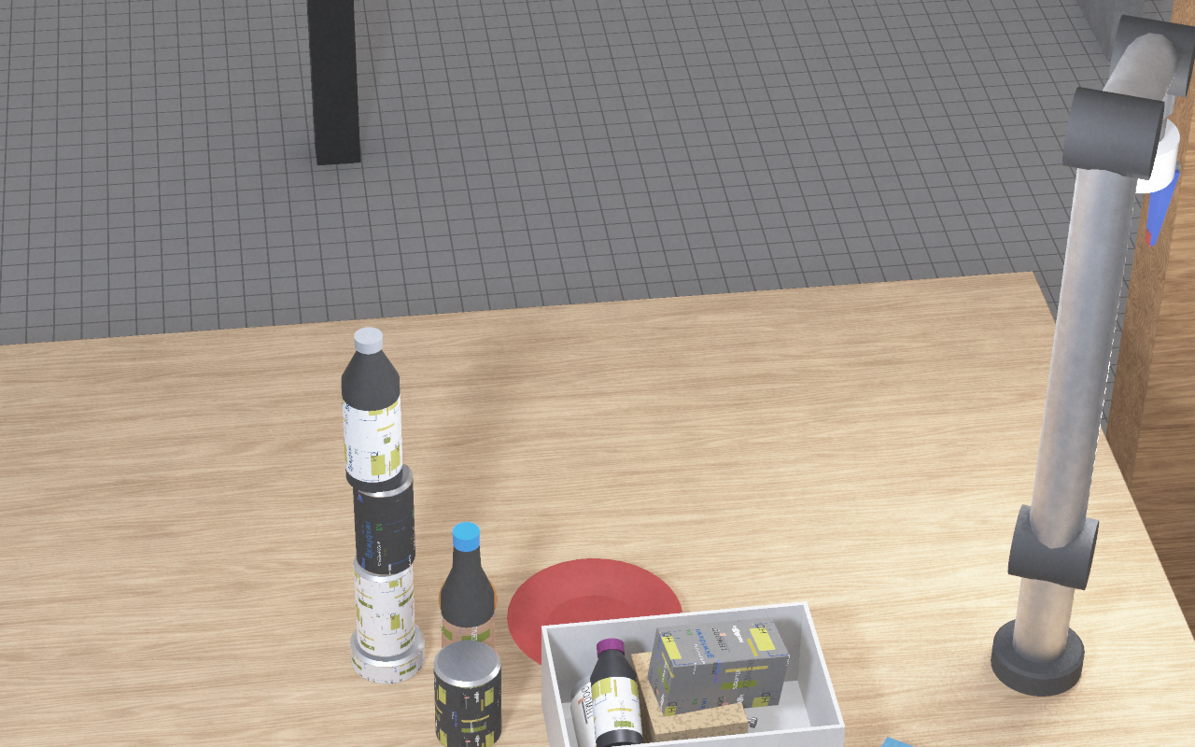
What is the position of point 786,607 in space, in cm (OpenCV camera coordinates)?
(21.2, 26.2, 324.2)

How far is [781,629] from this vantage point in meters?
3.26

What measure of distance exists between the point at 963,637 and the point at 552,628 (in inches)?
19.97

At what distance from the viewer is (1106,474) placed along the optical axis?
3.62 m

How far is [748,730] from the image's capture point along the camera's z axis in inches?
127.98

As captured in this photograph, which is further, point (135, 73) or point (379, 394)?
point (135, 73)

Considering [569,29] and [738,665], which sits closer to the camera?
[738,665]

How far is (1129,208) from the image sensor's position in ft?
9.58

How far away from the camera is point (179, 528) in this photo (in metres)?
3.51

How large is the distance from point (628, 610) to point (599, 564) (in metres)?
0.07

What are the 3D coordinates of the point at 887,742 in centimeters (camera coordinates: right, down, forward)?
(31.9, 40.6, 318.9)

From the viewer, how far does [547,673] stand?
10.455 feet

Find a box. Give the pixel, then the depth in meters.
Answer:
(718, 665), 3.110 meters

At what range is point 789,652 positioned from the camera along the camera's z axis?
3286mm

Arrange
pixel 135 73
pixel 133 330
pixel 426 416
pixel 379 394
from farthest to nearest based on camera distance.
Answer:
pixel 135 73
pixel 133 330
pixel 426 416
pixel 379 394

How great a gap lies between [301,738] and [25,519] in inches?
20.37

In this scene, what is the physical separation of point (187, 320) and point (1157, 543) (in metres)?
1.80

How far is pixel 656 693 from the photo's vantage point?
3154 mm
